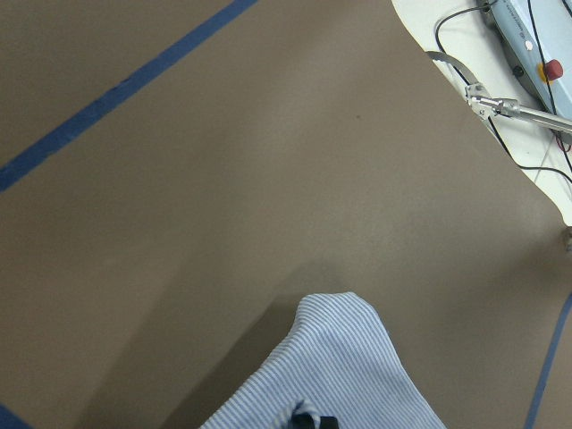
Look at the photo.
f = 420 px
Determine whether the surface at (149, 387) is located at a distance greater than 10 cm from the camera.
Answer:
yes
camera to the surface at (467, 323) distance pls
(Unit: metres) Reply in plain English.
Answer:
The camera is separated from the surface at (467, 323) by 0.333 m.
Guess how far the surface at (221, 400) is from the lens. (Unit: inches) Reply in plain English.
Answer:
In this image, the depth of the surface at (221, 400) is roughly 9.2 in.
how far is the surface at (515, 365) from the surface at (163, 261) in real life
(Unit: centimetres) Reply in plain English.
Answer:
The vector from the surface at (163, 261) to the surface at (515, 365) has a length of 30.2 cm.
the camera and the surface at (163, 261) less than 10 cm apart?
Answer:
no
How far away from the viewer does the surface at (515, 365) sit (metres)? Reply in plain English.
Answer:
From the lens, the surface at (515, 365) is about 0.347 m away.
